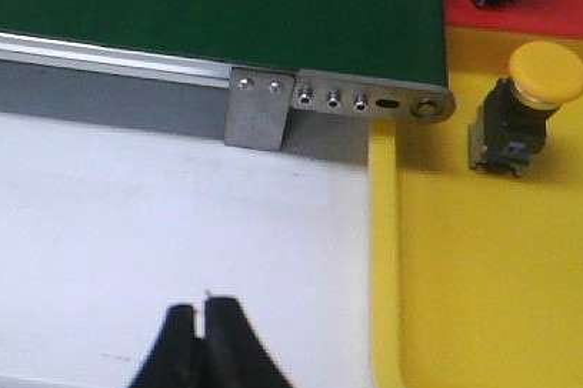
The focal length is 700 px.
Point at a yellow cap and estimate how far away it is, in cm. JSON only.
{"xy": [549, 73], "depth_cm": 34.6}
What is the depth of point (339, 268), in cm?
37.0
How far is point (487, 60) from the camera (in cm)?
43.7
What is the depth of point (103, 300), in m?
0.358
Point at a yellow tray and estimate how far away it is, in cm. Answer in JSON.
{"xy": [517, 284], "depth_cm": 36.6}
